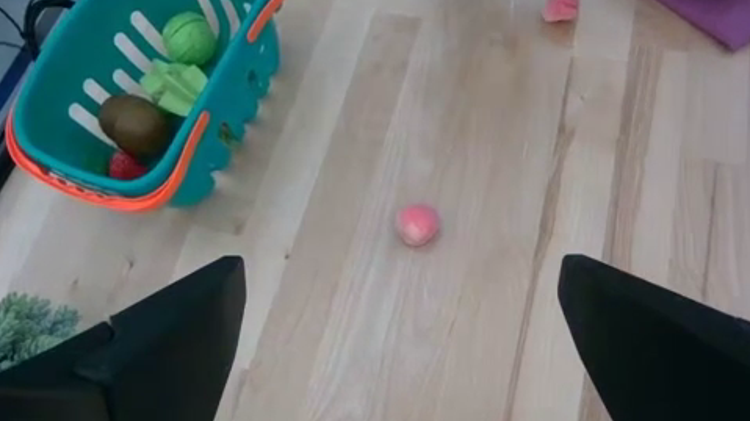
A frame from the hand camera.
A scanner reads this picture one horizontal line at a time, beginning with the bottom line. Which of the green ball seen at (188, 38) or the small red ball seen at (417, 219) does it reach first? the small red ball
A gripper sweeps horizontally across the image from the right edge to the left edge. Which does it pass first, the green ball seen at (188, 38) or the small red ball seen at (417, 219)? the small red ball
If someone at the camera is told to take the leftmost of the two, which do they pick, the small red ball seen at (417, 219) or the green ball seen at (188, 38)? the green ball
